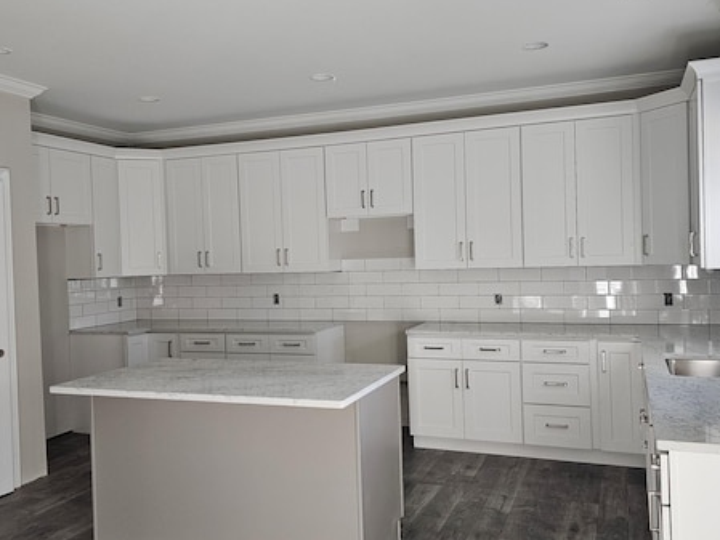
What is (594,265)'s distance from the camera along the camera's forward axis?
16.2 feet

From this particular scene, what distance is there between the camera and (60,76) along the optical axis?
4415 mm

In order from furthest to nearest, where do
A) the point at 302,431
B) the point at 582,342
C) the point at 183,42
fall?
the point at 582,342
the point at 183,42
the point at 302,431

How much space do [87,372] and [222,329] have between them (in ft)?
3.98

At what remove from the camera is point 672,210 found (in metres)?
4.54

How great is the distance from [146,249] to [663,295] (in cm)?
429

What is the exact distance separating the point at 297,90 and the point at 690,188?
8.99 feet

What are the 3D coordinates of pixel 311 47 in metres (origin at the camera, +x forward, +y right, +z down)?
(3.98, -0.28, -1.30)

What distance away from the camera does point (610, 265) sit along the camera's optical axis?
4936 millimetres

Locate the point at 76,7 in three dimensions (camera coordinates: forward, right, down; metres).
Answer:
(3.27, -1.37, -1.26)

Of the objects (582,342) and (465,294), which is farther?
(465,294)

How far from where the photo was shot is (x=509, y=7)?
3444 millimetres

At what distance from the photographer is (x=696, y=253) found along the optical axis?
4214mm

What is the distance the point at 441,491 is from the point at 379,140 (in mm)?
2721

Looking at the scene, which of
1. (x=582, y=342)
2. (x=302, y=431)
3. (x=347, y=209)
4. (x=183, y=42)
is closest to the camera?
(x=302, y=431)

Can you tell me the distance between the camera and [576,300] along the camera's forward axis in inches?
208

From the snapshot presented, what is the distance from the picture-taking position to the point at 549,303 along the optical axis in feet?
17.6

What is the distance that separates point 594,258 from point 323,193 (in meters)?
2.19

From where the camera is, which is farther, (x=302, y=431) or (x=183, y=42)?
(x=183, y=42)

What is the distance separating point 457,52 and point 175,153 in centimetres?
301

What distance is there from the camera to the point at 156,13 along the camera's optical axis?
3.38m

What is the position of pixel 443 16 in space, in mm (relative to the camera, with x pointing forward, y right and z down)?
(3545, 429, -1308)
